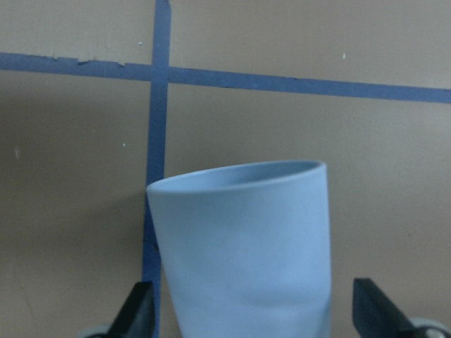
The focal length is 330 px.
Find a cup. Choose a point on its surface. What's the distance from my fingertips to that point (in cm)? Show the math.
Where the fingertips would meet: at (251, 287), depth ≈ 16.0 cm
Cup: at (243, 247), depth ≈ 15.5 cm
Ahead = object depth - fingertip depth = 15.5 - 16.0 = -0.5 cm
Right of the fingertips ≈ -0.4 cm
Down from the fingertips ≈ -2.1 cm
Distance = sqrt(ahead^2 + right^2 + down^2) = sqrt((-0.5)^2 + (-0.4)^2 + (-2.1)^2) = 2.2 cm
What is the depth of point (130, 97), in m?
0.189
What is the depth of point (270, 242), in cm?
15.8
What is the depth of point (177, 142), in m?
0.190
